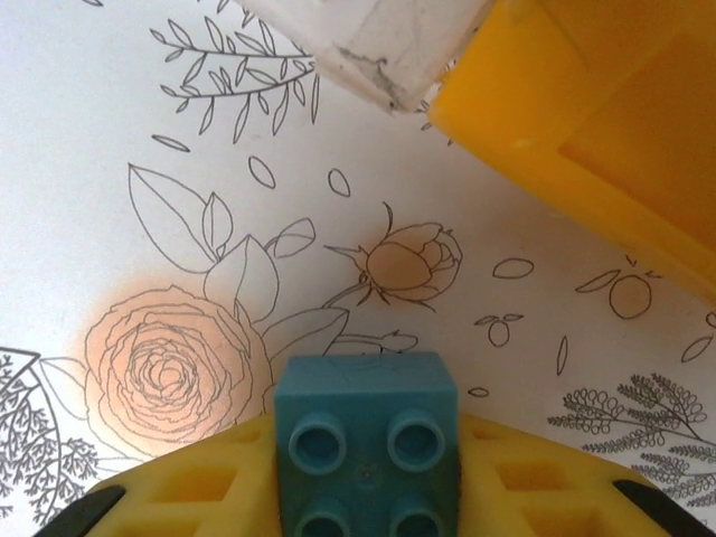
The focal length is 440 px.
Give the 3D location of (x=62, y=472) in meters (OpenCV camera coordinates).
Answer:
(-0.067, 0.046, 0.096)

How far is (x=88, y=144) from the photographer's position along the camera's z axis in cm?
8.7

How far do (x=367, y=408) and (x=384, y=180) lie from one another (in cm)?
4.4

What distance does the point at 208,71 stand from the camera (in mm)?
85

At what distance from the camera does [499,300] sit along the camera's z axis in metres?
0.091

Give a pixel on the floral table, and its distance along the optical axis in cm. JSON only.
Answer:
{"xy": [169, 168], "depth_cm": 8.7}

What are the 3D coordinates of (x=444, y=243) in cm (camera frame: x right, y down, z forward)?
(1.7, -0.5, 8.9)

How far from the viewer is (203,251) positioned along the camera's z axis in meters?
0.089

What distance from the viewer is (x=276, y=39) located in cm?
8.4

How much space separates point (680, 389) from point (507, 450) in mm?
49

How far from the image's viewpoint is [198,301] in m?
0.091

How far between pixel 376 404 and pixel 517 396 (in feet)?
0.123

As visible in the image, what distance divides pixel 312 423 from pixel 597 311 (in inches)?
2.49

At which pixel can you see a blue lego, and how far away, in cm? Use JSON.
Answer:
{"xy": [366, 430], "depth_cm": 7.4}

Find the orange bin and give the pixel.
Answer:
(582, 124)

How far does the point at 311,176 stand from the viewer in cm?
8.7

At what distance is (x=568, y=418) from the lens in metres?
0.094
